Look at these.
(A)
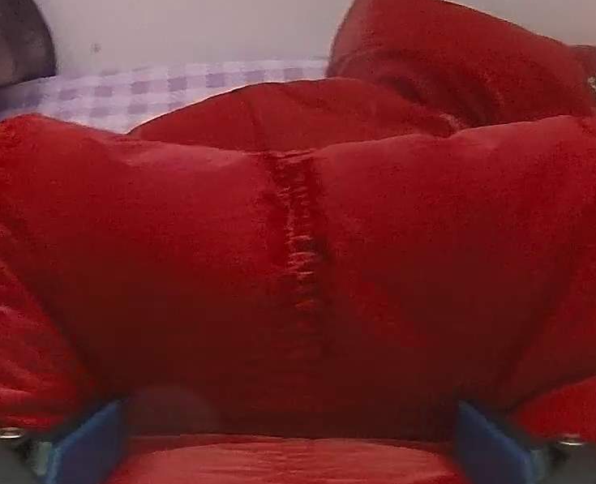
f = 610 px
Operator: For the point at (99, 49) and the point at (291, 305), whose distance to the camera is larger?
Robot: point at (99, 49)
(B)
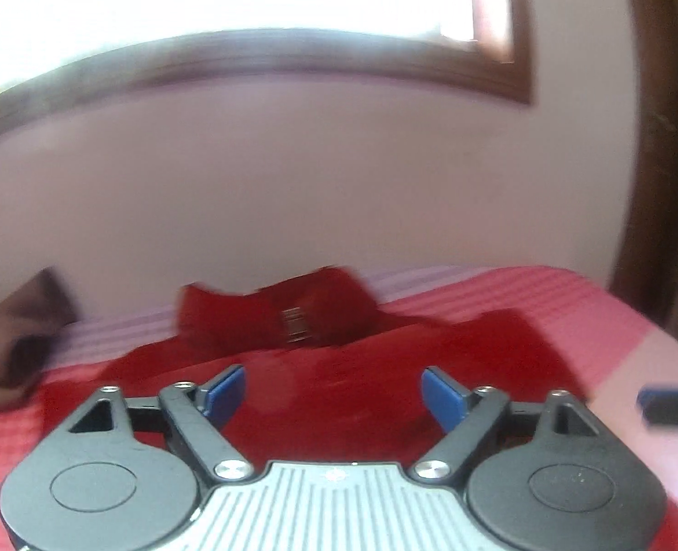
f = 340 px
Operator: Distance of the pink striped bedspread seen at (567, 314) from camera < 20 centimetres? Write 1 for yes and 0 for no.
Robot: 0
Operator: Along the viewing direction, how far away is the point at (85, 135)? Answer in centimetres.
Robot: 38.3
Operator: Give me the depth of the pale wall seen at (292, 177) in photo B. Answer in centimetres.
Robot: 51.2
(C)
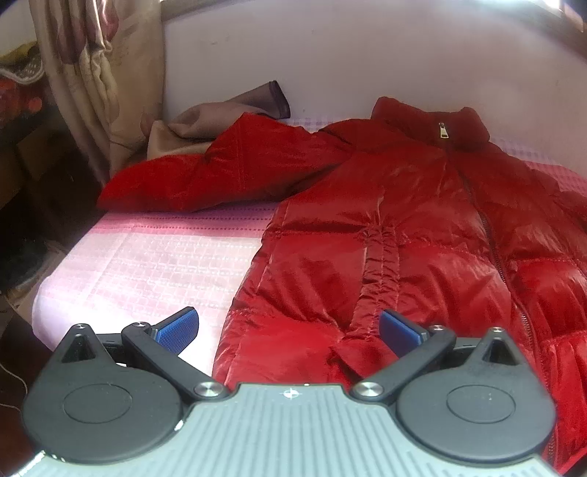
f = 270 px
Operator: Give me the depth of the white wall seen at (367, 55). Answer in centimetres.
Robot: 50.7
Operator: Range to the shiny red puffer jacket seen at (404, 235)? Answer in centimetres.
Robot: 24.4
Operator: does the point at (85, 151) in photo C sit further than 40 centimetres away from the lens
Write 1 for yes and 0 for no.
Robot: 1
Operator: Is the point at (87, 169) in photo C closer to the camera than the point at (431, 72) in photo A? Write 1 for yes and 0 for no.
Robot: 0
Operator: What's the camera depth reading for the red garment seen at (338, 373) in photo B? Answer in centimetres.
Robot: 25.0
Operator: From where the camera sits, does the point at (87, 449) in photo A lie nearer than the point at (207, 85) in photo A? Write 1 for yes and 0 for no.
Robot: 1
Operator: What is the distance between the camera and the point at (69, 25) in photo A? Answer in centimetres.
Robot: 42.5
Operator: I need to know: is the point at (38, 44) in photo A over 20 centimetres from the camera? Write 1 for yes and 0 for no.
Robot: 1
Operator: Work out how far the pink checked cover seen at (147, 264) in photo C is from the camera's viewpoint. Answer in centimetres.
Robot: 29.8
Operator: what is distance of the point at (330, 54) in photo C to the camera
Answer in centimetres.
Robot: 52.3
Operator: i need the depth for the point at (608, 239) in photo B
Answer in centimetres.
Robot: 75.8
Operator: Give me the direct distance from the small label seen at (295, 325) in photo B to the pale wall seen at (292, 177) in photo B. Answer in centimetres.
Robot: 25.0
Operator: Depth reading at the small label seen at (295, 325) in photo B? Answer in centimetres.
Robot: 37.3
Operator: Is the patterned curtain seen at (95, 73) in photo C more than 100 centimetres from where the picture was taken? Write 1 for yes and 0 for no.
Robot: 0
